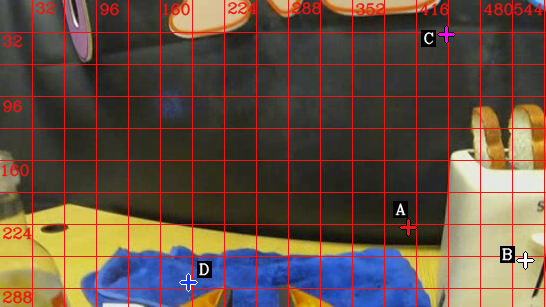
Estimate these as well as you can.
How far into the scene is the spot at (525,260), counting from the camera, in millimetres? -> 163
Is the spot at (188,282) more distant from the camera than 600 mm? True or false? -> False.
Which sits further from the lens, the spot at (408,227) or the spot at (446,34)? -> spot at (408,227)
